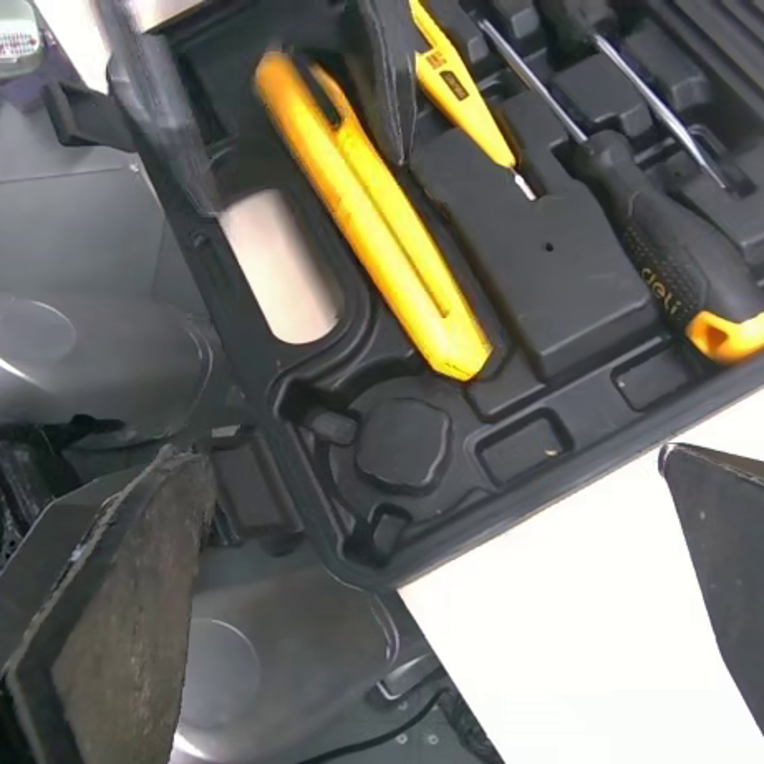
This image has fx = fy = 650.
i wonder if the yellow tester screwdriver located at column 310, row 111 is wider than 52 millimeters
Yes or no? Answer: no
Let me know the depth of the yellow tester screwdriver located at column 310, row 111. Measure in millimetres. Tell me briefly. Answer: Approximately 217 millimeters.
